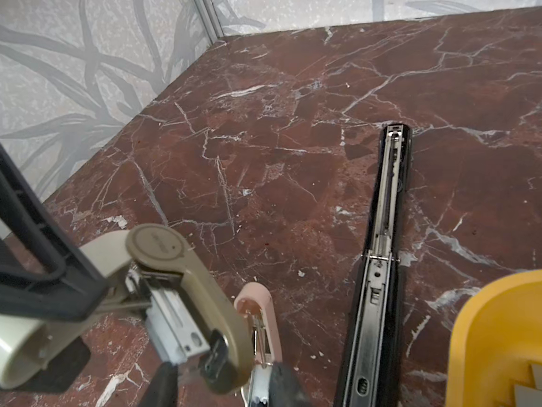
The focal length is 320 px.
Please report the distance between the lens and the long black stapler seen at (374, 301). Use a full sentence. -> The long black stapler seen at (374, 301) lies at roughly 0.234m from the camera.
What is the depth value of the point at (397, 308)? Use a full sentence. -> Along the camera's viewing axis, the point at (397, 308) is 0.240m out.
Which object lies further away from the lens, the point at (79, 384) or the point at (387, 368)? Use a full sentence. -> In terms of distance to the camera, between the point at (79, 384) and the point at (387, 368) the larger belongs to the point at (79, 384).
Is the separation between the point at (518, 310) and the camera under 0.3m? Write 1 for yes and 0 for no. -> 1
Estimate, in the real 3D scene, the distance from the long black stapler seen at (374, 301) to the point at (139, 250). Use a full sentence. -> In the real scene, the long black stapler seen at (374, 301) and the point at (139, 250) are separated by 0.174m, point to point.
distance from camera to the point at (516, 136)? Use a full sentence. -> From the viewpoint of this photo, the point at (516, 136) is 0.318m away.
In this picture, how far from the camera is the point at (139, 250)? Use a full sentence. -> From the viewpoint of this photo, the point at (139, 250) is 0.116m away.
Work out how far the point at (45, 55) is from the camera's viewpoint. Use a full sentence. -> From the look of it, the point at (45, 55) is 0.515m from the camera.
